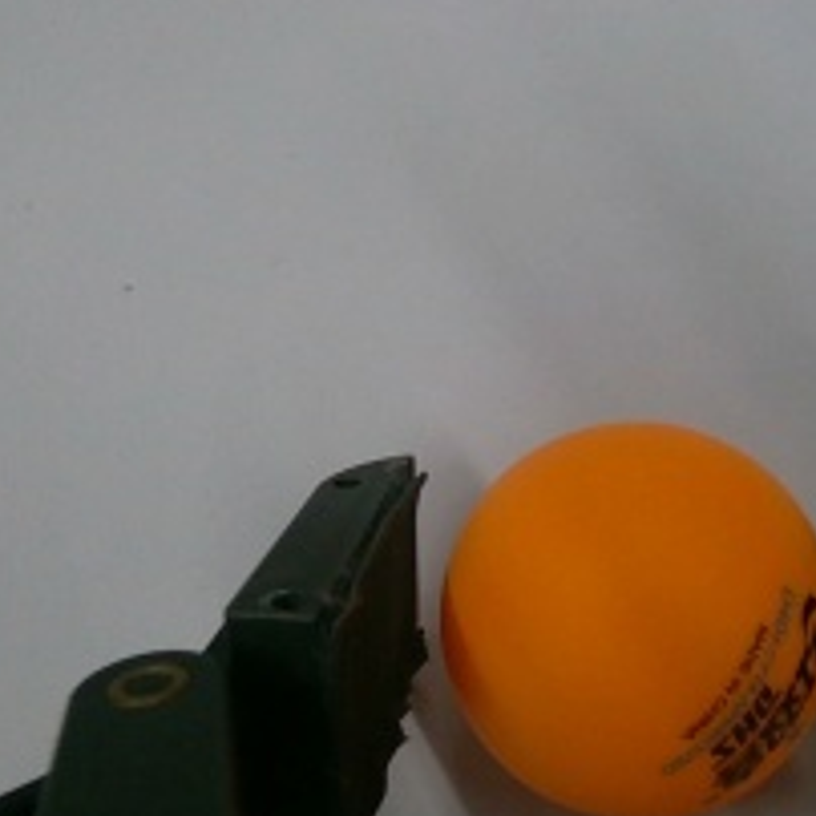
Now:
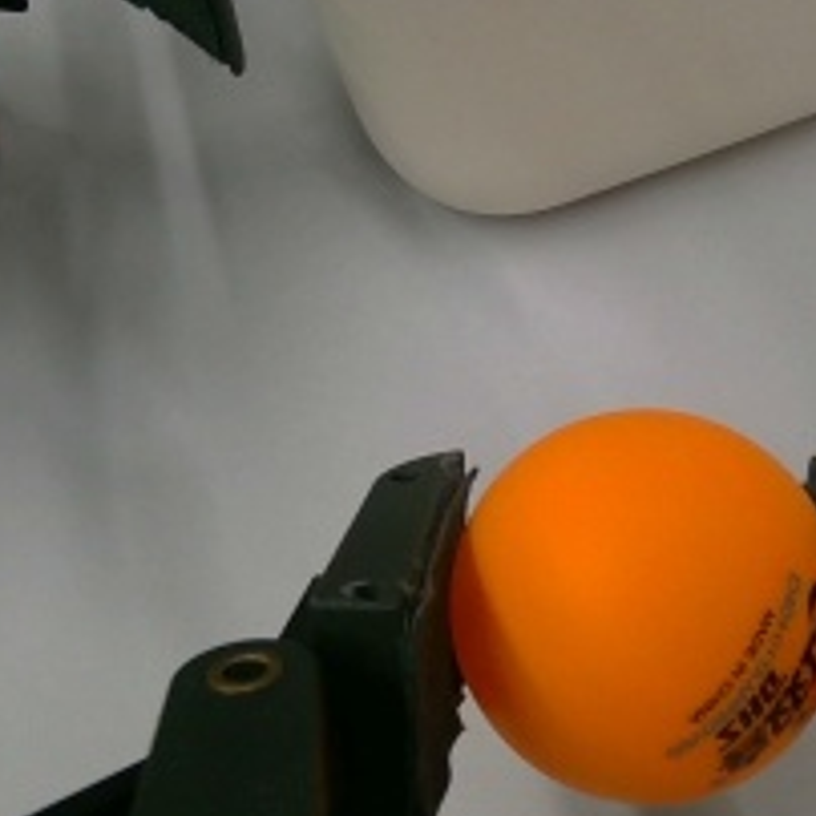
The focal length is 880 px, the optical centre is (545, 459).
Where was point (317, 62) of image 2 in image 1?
out of view
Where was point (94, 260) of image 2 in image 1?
out of view
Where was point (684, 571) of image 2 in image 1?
moved
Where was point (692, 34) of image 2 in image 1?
out of view
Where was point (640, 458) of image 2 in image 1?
moved
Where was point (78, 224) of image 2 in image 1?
out of view
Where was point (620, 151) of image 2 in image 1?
out of view
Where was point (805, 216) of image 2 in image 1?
out of view
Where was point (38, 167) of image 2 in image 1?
out of view
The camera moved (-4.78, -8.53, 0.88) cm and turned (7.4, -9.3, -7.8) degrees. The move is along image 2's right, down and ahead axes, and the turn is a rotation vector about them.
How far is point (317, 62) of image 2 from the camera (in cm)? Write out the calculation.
Same point in image 1: out of view, so can't triangulate
Depth by eye ≈ 23.0 cm
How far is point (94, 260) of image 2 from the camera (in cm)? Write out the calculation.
Same point in image 1: out of view, so can't triangulate
Depth by eye ≈ 20.7 cm
